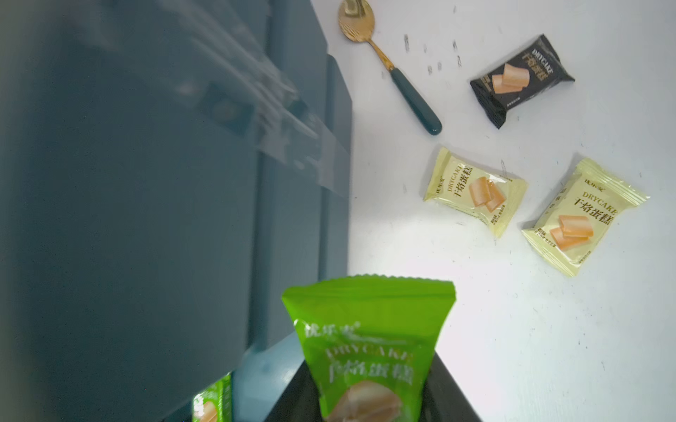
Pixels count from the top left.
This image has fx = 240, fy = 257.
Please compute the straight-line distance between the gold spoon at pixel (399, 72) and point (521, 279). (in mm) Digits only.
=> 235
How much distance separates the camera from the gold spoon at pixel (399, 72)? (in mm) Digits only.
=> 265
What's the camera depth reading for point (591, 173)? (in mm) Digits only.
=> 214
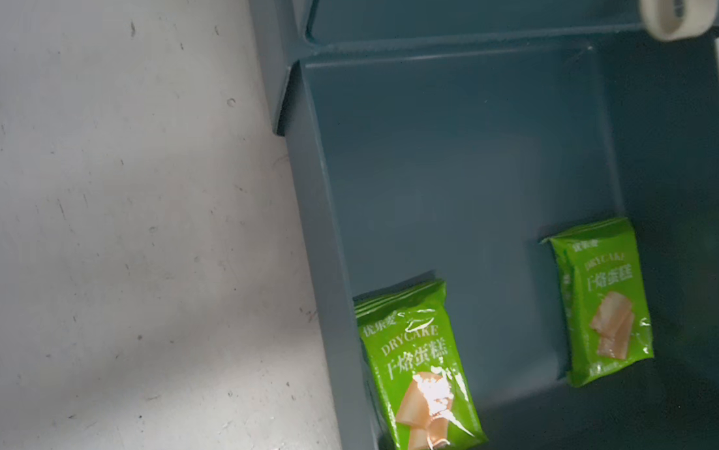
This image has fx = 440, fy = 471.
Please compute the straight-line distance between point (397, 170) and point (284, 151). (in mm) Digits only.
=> 56
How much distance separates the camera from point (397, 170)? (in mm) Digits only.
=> 217
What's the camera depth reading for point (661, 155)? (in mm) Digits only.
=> 239
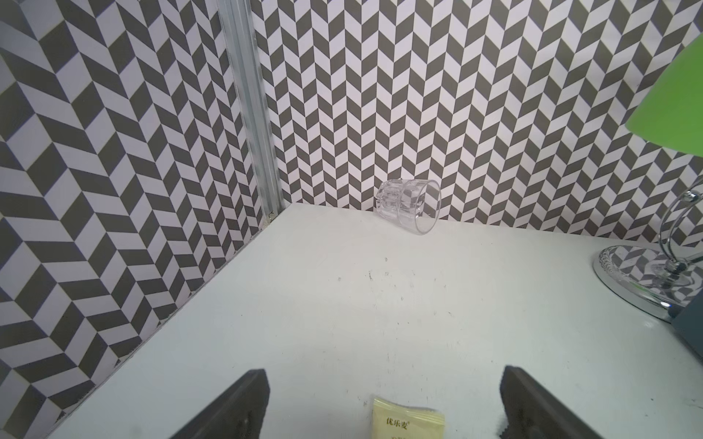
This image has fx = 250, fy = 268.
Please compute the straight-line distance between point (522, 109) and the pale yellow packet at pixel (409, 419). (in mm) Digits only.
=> 450
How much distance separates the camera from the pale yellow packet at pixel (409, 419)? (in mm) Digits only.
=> 199
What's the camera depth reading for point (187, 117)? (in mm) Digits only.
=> 337
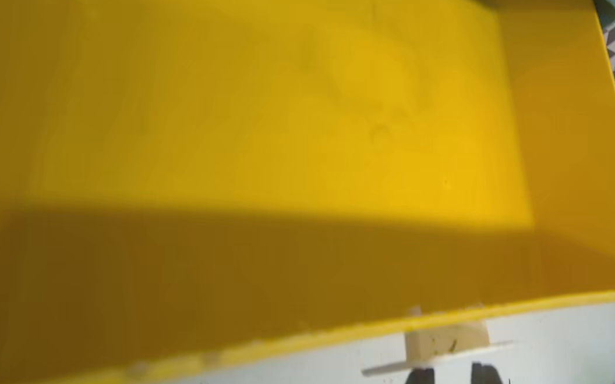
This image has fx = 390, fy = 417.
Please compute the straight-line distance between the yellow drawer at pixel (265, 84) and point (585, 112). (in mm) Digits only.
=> 136
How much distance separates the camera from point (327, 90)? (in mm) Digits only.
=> 142
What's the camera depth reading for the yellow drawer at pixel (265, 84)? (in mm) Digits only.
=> 134
